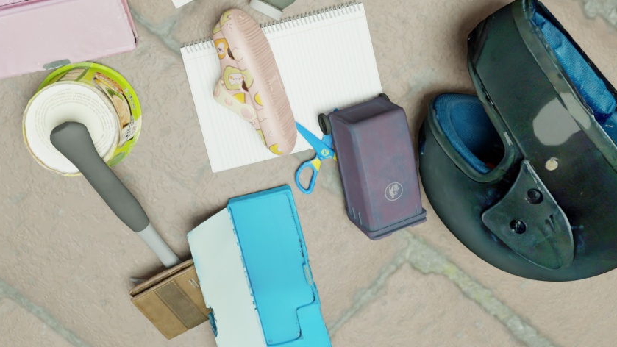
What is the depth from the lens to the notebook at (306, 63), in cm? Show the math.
Edge pixels: (195, 109), (377, 62)
Real size across the line of sight ≈ 24.9 cm
Apparent size = √((377 − 195)² + (109 − 62)²) = 188 px
Focal length ≈ 670 px
Distance = focal length × real size ÷ apparent size = 670 × 24.9 ÷ 188 = 88.7 cm
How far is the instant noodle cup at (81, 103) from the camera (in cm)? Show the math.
Edge pixels: (22, 119), (141, 119)
Real size across the line of sight ≈ 15.0 cm
Apparent size = 141 − 22 = 119 px
Distance = focal length × real size ÷ apparent size = 670 × 15.0 ÷ 119 = 84.5 cm
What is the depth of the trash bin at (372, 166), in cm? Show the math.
Edge pixels: (356, 103), (394, 231)
Real size across the line of sight ≈ 17.1 cm
Apparent size = √((394 − 356)² + (231 − 103)²) = 134 px
Distance = focal length × real size ÷ apparent size = 670 × 17.1 ÷ 134 = 85.5 cm
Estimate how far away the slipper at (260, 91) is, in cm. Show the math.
Edge pixels: (230, 8), (277, 155)
Real size across the line of sight ≈ 19.5 cm
Apparent size = √((277 − 230)² + (155 − 8)²) = 154 px
Distance = focal length × real size ÷ apparent size = 670 × 19.5 ÷ 154 = 84.8 cm
